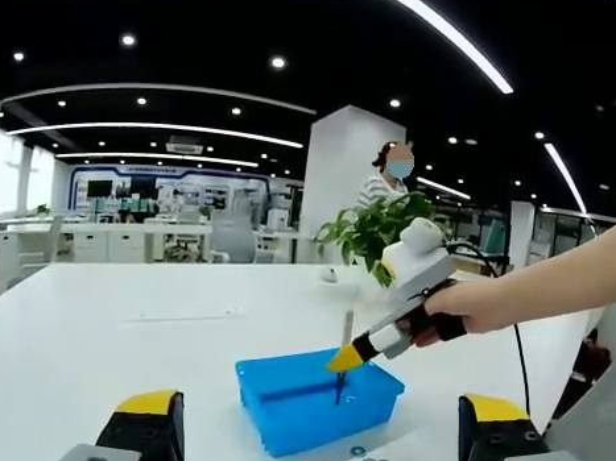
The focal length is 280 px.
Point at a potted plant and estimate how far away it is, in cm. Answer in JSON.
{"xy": [363, 232], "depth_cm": 78.4}
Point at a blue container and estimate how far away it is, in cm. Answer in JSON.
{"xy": [286, 390], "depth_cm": 33.3}
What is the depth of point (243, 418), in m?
0.28
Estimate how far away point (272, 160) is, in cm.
484.8
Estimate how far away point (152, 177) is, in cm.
431.6
